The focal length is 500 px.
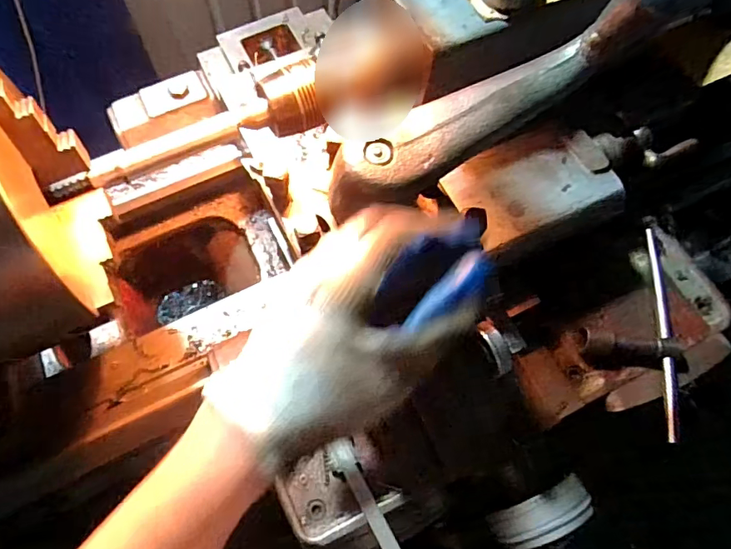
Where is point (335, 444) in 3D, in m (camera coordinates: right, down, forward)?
(-0.032, 0.171, 0.501)

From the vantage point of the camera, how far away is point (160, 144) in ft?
1.43

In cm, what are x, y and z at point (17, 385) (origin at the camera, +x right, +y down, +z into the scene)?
(-39.7, 12.7, 53.3)

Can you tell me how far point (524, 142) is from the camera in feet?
1.73

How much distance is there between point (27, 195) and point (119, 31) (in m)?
0.88

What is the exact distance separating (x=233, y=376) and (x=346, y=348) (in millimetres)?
66

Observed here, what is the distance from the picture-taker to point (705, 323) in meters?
0.59

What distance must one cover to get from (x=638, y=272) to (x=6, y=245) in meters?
0.63

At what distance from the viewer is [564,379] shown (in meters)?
0.55

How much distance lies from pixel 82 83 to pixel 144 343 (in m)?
0.81

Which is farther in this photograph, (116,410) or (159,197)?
(159,197)

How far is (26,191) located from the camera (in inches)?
14.75

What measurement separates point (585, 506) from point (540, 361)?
0.14 meters

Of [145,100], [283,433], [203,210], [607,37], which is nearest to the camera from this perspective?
[283,433]

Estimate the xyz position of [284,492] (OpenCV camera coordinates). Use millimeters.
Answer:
(-82, 217, 489)

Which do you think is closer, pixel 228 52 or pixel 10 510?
pixel 10 510

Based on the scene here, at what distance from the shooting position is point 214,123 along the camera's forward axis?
45.2 centimetres

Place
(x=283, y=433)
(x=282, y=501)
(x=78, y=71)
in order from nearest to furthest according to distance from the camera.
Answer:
(x=283, y=433)
(x=282, y=501)
(x=78, y=71)

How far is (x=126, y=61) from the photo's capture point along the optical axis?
1.10m

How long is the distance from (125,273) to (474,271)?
721 millimetres

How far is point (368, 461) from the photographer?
19.91 inches

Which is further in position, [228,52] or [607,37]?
[228,52]

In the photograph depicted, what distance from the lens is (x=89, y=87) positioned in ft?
3.55
